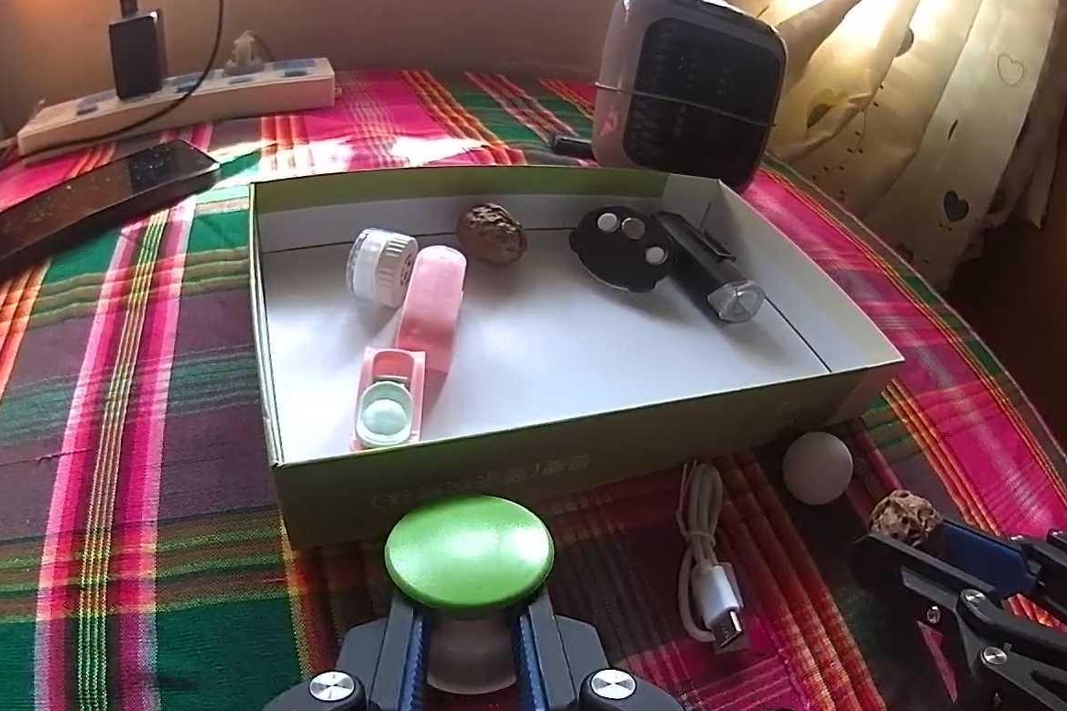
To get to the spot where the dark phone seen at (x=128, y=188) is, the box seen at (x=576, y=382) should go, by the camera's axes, 217 mm to the left, 112 mm up and 46 mm forward.
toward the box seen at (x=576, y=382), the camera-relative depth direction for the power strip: closer
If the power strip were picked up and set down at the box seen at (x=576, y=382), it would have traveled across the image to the right.
